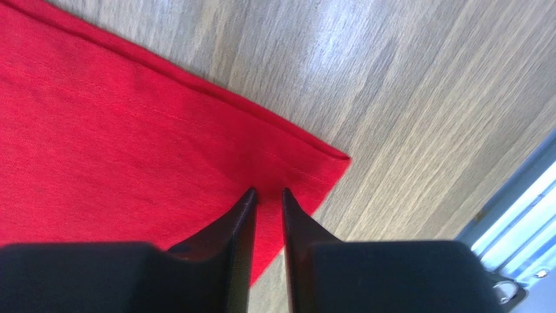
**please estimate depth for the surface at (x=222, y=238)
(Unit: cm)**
8.3

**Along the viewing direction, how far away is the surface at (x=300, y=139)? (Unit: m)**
0.141

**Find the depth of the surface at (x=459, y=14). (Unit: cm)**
12.5

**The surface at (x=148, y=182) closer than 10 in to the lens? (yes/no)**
Yes.

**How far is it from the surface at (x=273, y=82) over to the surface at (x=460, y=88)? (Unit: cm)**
9.6

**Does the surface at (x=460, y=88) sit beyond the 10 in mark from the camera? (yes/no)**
No.

